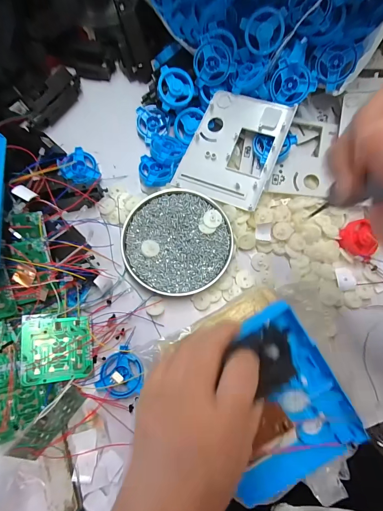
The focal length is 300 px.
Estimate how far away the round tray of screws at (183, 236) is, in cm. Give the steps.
Edges: (120, 242), (233, 242)
Actual size ≈ 14.4 cm
Size in pixels = 233 - 120 = 113 px
Depth = focal length · actual size / size in pixels = 300 · 14.4 / 113 = 38.2 cm
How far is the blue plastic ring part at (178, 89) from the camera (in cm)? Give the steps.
Edges: (175, 67), (175, 112)
Actual size ≈ 6.0 cm
Size in pixels = 112 - 67 = 45 px
Depth = focal length · actual size / size in pixels = 300 · 6.0 / 45 = 40.0 cm
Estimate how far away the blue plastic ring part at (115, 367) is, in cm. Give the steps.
Edges: (121, 345), (121, 399)
Actual size ≈ 6.1 cm
Size in pixels = 399 - 345 = 54 px
Depth = focal length · actual size / size in pixels = 300 · 6.1 / 54 = 33.9 cm
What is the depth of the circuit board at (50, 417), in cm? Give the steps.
Edges: (80, 389), (14, 457)
Actual size ≈ 9.4 cm
Size in pixels = √((80 - 14)² + (457 - 389)²) = 95 px
Depth = focal length · actual size / size in pixels = 300 · 9.4 / 95 = 29.7 cm
